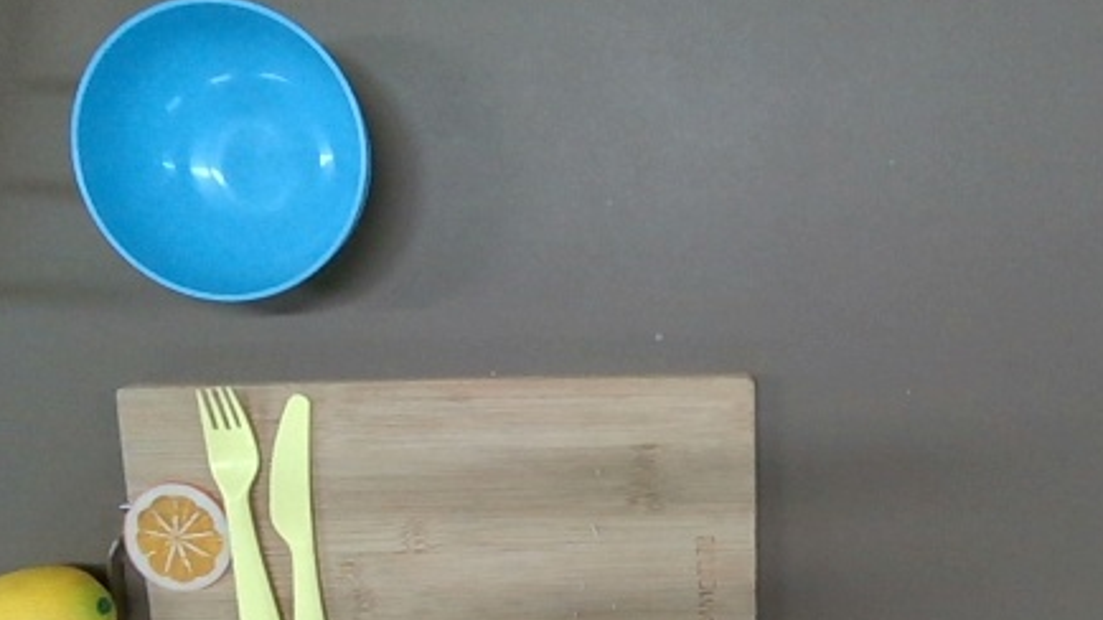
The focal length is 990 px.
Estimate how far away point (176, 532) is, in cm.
51.4
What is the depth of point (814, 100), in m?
0.495
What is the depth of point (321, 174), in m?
0.488
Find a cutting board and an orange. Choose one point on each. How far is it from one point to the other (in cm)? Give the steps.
Cutting board: at (540, 542), depth ≈ 52.0 cm
Orange: at (176, 537), depth ≈ 51.4 cm
Offset in the image plane ≈ 19.0 cm
Depth offset = 52.0 − 51.4 = 0.6 cm
Total distance = √(offset in the image plane² + depth offset²) = √(19.0² + 0.6²) = 19.0 cm
